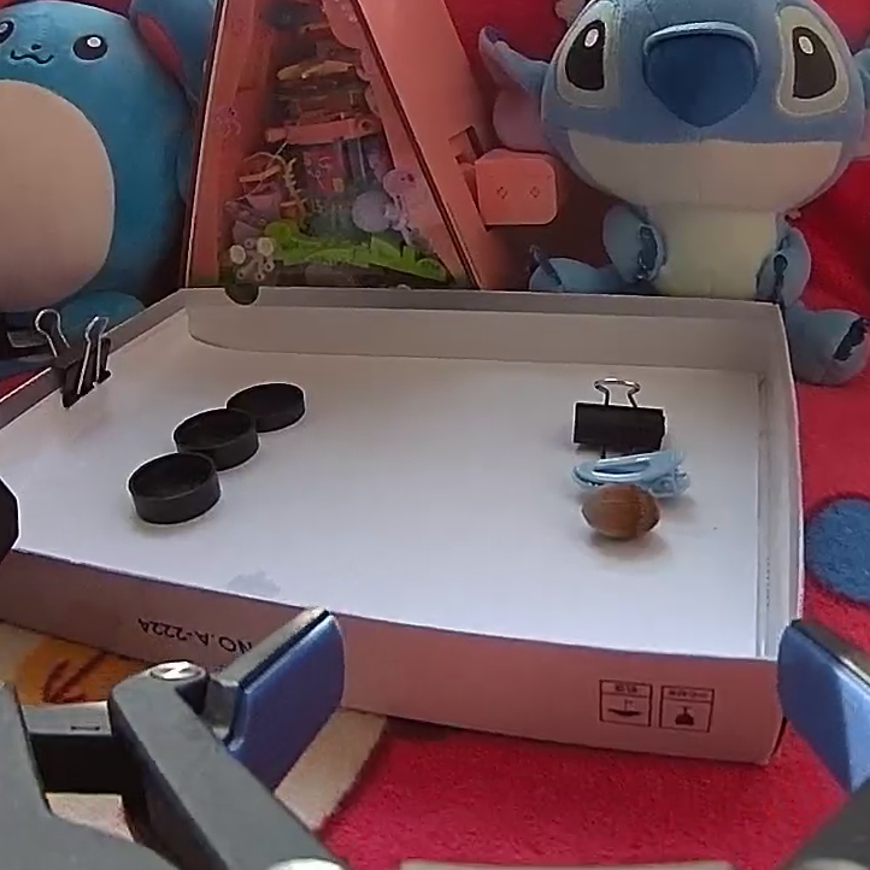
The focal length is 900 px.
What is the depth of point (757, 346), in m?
0.392
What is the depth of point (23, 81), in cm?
38.5
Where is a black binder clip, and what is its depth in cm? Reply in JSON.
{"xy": [610, 428], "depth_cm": 33.8}
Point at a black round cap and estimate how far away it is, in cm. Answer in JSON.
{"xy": [174, 487], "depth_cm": 31.1}
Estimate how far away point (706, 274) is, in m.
0.396
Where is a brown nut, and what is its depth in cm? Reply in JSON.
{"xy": [616, 509], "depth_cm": 28.6}
